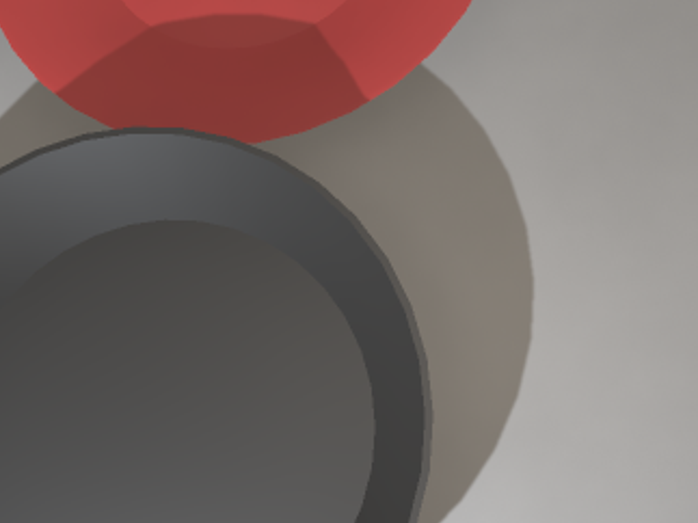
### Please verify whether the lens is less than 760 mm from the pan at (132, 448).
Yes.

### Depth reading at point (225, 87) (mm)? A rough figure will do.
Somewhere near 441 mm.

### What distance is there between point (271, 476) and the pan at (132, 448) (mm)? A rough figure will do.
61 mm or so.

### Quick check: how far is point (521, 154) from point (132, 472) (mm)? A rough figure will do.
They're about 213 mm apart.

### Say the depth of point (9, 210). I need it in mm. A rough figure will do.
The depth is 420 mm.

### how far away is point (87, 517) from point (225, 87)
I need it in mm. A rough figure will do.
Somewhere around 195 mm.

